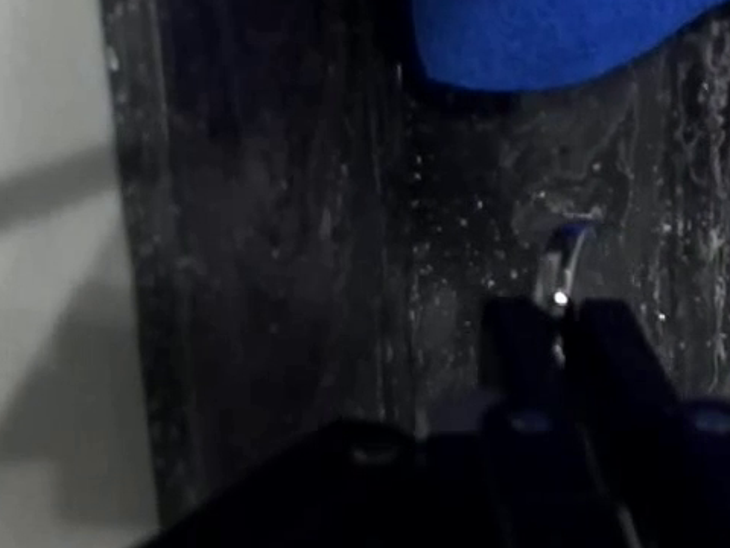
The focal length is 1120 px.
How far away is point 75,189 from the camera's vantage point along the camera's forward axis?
19.0 cm

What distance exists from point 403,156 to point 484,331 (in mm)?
133

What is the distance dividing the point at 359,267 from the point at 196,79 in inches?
3.34

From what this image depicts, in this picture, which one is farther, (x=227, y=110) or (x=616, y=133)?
(x=616, y=133)

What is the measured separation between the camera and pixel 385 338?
29.0 cm

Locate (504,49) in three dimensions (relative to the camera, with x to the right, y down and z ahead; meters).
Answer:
(0.030, -0.049, 0.245)

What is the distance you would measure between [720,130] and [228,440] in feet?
0.43

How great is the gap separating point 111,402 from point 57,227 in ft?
0.12

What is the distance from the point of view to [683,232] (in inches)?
10.45

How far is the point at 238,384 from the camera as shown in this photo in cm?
22.4

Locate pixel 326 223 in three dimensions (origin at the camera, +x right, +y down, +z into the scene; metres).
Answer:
(-0.009, -0.012, 0.252)

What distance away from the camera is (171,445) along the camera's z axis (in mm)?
217

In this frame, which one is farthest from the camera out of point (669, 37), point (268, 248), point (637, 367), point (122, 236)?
point (669, 37)

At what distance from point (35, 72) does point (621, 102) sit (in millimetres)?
141

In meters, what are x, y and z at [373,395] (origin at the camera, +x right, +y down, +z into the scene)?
(0.002, 0.031, 0.287)

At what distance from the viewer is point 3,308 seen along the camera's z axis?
0.585 feet

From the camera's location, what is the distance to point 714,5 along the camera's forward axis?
0.25 meters

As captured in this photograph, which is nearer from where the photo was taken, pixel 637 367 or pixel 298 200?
pixel 637 367

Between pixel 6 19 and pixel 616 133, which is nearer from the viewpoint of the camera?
pixel 6 19

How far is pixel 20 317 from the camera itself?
0.598 ft

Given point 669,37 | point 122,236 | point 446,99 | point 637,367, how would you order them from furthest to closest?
point 446,99
point 669,37
point 122,236
point 637,367

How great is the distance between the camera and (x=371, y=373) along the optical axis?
0.930 ft

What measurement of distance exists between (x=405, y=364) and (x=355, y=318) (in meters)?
0.04
